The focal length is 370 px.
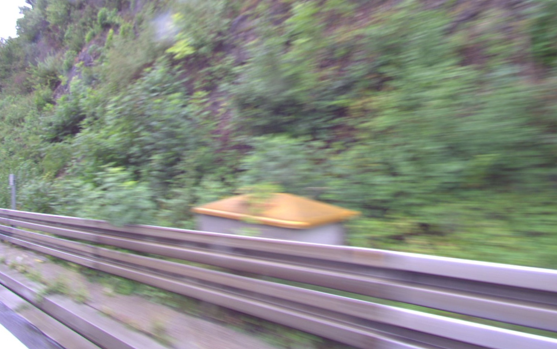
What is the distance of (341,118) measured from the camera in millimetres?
6904

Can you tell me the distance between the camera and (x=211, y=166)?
23.3ft

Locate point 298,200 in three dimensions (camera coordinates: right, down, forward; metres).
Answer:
(0.21, 0.28, 3.99)

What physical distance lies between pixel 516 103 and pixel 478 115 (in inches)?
22.4

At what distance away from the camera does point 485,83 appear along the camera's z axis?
20.1 ft

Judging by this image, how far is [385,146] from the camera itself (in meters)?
5.71

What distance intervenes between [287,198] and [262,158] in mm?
2612

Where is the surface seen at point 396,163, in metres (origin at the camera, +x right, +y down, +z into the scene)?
(1.78, -0.16, 5.68)

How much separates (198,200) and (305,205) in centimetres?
282

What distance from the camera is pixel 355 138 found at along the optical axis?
6.49 m

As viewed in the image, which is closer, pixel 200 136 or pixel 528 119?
pixel 528 119

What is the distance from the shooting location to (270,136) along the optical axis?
686 cm

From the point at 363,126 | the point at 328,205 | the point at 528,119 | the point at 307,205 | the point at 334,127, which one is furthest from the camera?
the point at 334,127

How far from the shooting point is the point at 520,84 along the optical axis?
4733mm

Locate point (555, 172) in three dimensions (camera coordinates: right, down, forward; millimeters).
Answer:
(3273, -20, 4566)

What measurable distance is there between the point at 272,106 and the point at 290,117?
712 mm

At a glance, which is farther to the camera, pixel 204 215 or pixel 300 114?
pixel 300 114

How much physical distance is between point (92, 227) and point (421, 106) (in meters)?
7.31

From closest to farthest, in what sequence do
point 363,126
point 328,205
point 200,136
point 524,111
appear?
point 328,205, point 524,111, point 363,126, point 200,136

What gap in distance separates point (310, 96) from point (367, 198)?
253 centimetres

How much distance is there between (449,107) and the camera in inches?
219

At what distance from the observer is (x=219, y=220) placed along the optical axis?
6.40 meters

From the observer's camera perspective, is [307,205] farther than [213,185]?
No
